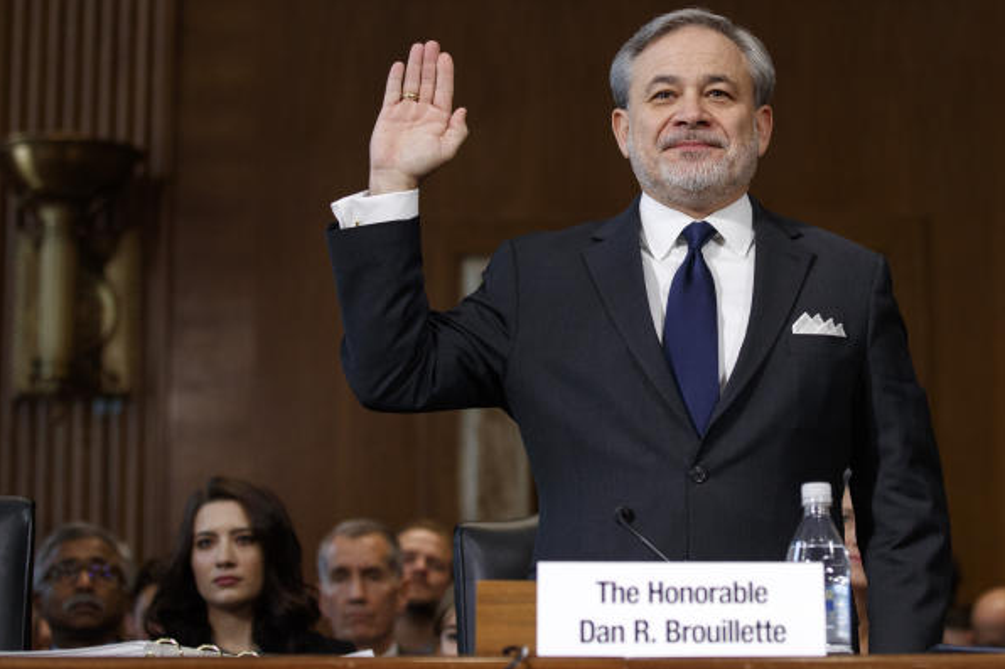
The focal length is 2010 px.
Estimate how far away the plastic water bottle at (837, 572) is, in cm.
237.0
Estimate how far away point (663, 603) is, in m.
1.96
